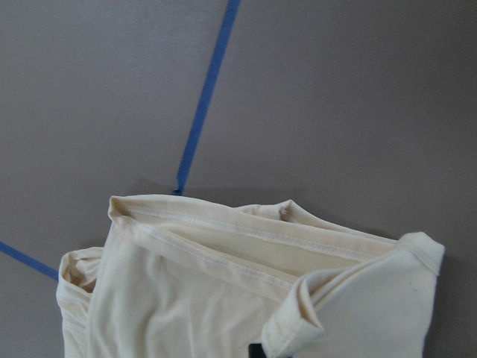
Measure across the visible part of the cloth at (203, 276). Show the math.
Real size ≈ 31.1 cm
Endpoints: (59, 276), (436, 276)
Size in pixels = 436 - 59 = 377 px
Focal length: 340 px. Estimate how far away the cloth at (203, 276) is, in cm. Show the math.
Depth = focal length × real size / size in pixels = 340 × 31.1 / 377 = 28.0 cm
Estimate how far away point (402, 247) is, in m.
0.236
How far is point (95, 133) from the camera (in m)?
0.322
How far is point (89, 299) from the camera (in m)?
0.304
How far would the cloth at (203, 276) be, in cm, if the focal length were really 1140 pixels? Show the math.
Depth = focal length × real size / size in pixels = 1140 × 31.1 / 377 = 94.0 cm
